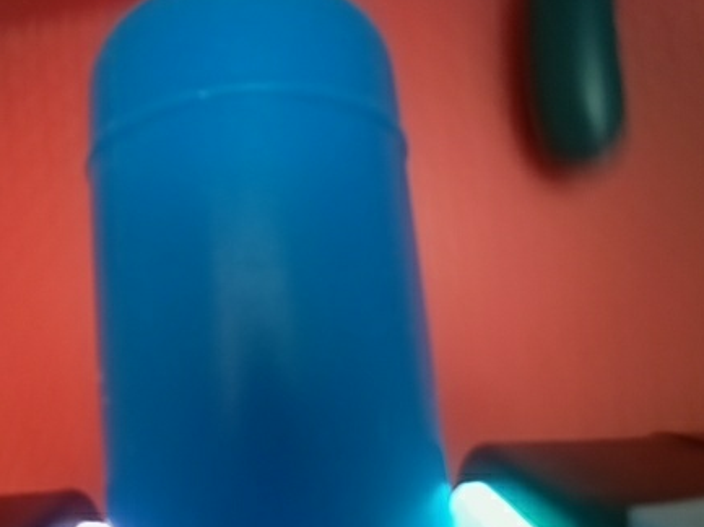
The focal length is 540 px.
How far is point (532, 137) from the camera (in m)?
0.150
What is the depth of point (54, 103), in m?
0.158
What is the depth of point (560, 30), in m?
0.129
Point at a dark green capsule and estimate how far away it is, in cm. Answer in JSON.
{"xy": [574, 54], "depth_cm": 12.8}
